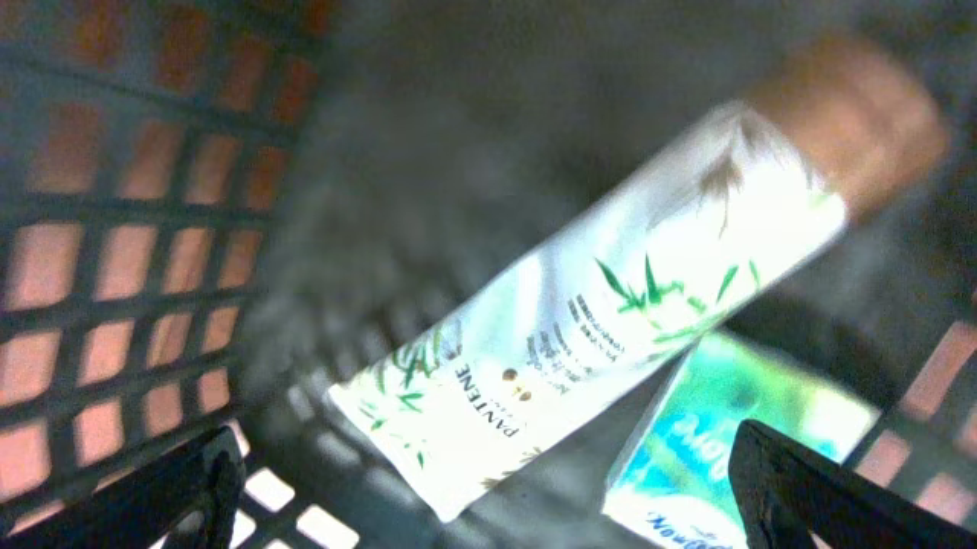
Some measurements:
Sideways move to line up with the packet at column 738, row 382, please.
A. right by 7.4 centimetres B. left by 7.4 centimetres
A. right by 7.4 centimetres
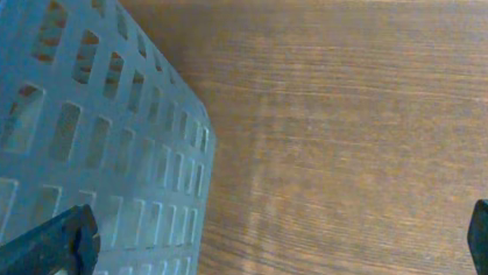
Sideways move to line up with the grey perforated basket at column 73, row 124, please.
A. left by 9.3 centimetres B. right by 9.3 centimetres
A. left by 9.3 centimetres
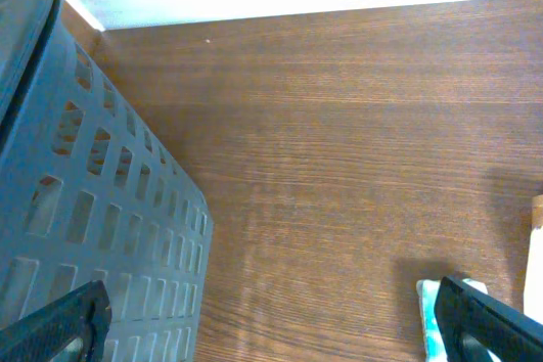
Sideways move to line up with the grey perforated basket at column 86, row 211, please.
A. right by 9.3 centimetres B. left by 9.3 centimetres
B. left by 9.3 centimetres
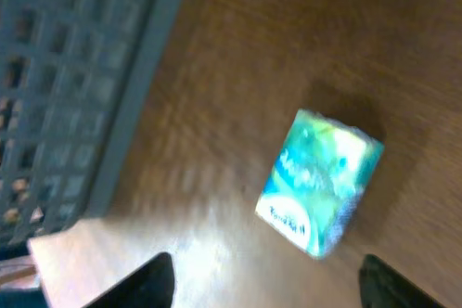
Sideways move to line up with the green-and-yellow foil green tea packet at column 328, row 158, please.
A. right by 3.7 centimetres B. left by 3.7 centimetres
A. right by 3.7 centimetres
